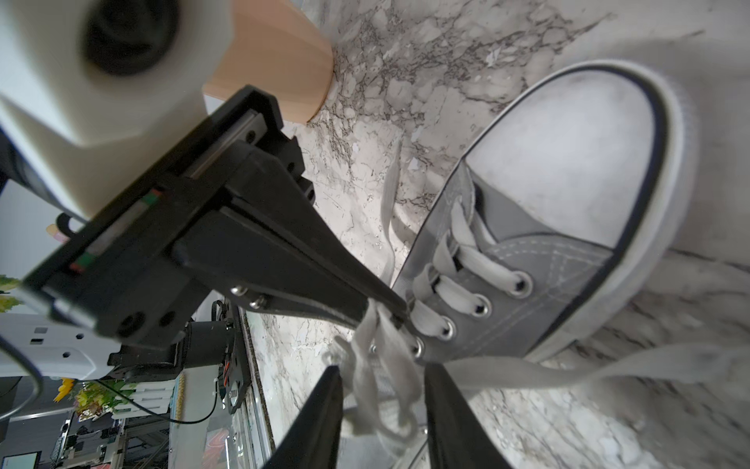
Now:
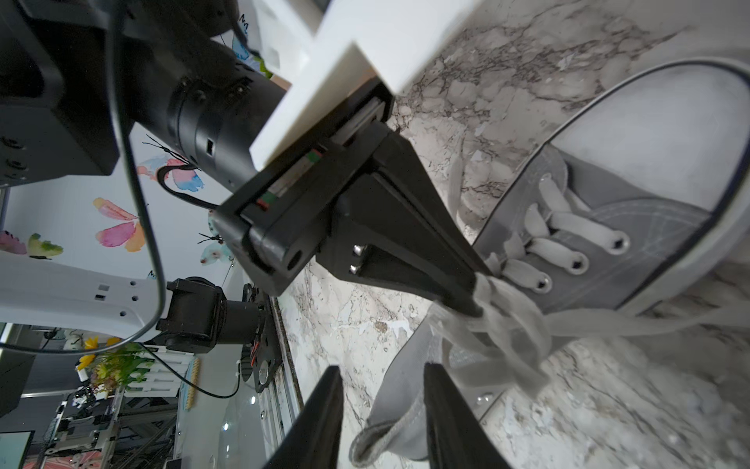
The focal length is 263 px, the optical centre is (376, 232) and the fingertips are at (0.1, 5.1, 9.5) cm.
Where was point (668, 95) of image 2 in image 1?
[568, 108]
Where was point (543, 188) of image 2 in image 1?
[454, 214]
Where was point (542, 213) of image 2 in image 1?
[450, 245]
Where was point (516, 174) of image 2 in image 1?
[440, 191]
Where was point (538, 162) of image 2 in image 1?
[454, 180]
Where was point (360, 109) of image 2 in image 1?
[230, 126]
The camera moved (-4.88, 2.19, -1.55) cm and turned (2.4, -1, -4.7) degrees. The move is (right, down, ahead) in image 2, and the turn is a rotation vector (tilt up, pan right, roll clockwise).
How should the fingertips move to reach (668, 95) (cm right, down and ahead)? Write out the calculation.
Same point in image 1: (568, 108)
Lens distortion: small
With the camera's turn undone = (568, 108) rotated by (-2.4, 1, 4.7) degrees = (581, 136)
Disparity in x = 581 − 668 = -87 px
Pixels from centre = 581 − 376 = 205 px
Depth = (focal length × move right − pixels from centre × move ahead) / disparity = (263 × (-4.88) − 205 × (-1.55)) / (-87) = (-1283.44 − (-317.75)) / (-87) = -965.69 / (-87) = 11.1 cm
Right of the camera ≈ 12.4 cm
Down from the camera ≈ -5.5 cm
Offset = (right, down, depth) − fingertips = (12.4, -5.5, 11.1) − (0.1, 5.1, 9.5) = (12.3, -10.6, 1.6) cm
Would closing now pinch that exact spot? no
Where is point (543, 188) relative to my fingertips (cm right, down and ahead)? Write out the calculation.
Same point in image 1: (454, 214)
Lens distortion: small
With the camera's turn undone = (454, 214) rotated by (-2.4, 1, 4.7) degrees = (460, 232)
Disparity in x = 460 − 543 = -83 px
Pixels from centre = 460 − 376 = 84 px
Depth = (focal length × move right − pixels from centre × move ahead) / disparity = (263 × (-4.88) − 84 × (-1.55)) / (-83) = (-1283.44 − (-130.2)) / (-83) = -1153.24 / (-83) = 13.9 cm
Right of the camera = (x − centre x) × depth / focal length = (543 − 376) × 13.9 / 263 = 8.8 cm
Down from the camera = (y − centre y) × depth / focal length = (188 − 232) × 13.9 / 263 = -2.3 cm
Offset = (right, down, depth) − fingertips = (8.8, -2.3, 13.9) − (0.1, 5.1, 9.5) = (8.7, -7.4, 4.4) cm
Would closing now pinch that exact spot? no
